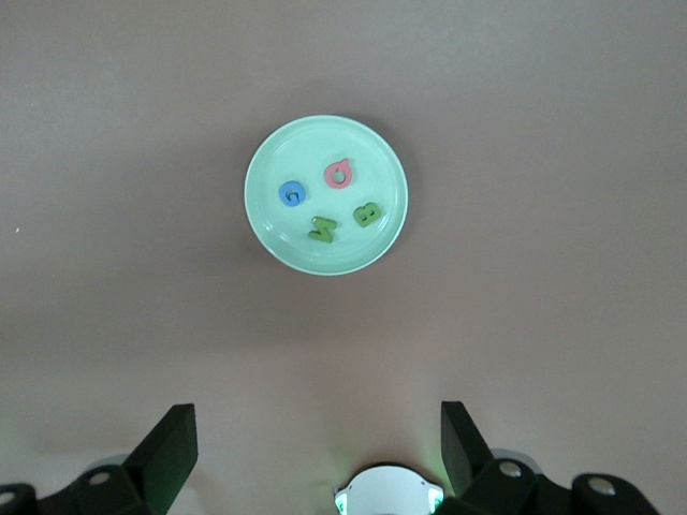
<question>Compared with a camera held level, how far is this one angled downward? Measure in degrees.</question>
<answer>67</answer>
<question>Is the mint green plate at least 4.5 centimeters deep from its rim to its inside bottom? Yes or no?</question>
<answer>no</answer>
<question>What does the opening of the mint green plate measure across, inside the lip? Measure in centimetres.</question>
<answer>18.8</answer>
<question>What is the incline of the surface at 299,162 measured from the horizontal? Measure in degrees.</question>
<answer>1</answer>
